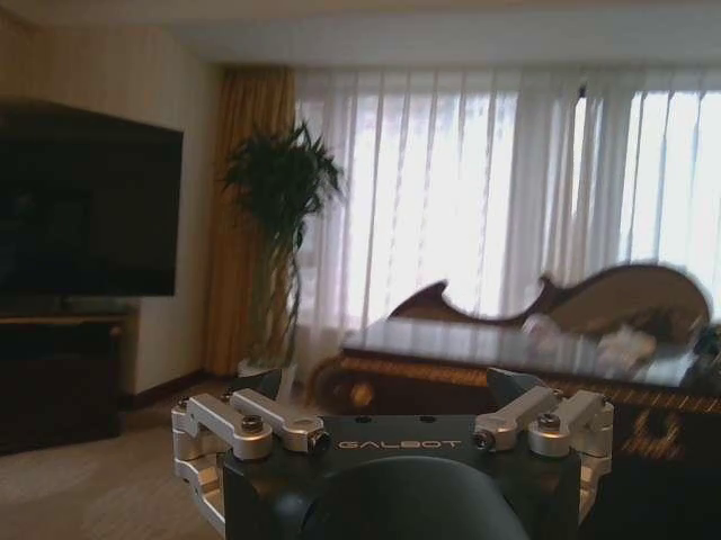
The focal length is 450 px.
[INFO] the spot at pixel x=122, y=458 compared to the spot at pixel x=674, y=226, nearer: The spot at pixel x=122, y=458
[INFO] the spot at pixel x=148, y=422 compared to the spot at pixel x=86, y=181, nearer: The spot at pixel x=86, y=181
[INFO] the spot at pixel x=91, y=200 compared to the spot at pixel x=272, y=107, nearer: The spot at pixel x=91, y=200
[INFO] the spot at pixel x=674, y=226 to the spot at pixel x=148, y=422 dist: 3.39 meters
